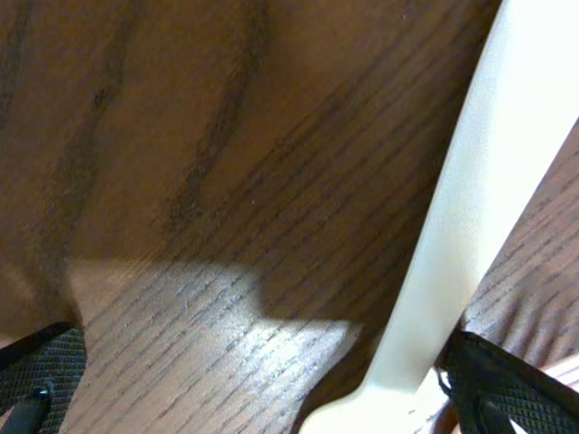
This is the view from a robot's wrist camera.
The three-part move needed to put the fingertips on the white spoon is 55 mm to the right, 71 mm up and 7 mm forward.
